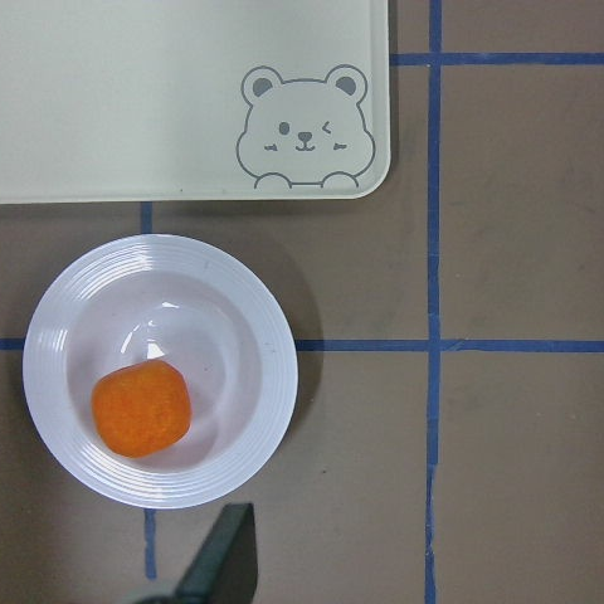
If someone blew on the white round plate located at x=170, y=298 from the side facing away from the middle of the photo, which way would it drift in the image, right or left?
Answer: Right.
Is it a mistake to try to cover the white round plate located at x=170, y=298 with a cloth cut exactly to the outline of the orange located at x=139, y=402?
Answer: Yes.
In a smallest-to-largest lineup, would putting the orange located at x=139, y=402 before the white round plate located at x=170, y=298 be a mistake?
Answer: No.
